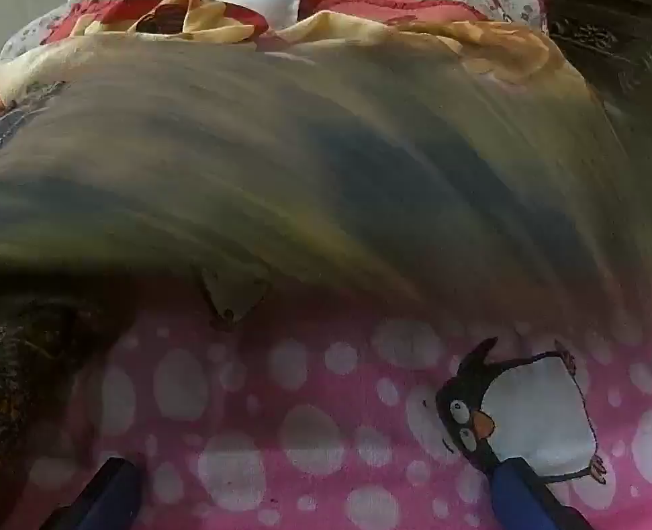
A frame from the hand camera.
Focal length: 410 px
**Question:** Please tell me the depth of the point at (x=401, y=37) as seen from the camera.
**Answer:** Approximately 35.3 centimeters.

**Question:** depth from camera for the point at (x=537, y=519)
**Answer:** Approximately 6.9 centimeters.

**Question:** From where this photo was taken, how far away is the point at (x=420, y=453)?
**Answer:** Approximately 9.3 centimeters.

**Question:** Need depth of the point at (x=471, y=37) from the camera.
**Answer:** Approximately 33.5 centimeters.

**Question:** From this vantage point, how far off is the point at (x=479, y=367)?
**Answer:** Approximately 10.5 centimeters.

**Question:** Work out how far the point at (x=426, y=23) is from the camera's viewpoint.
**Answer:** Approximately 37.0 centimeters.

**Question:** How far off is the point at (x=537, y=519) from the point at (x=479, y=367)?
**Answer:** Approximately 4.5 centimeters.

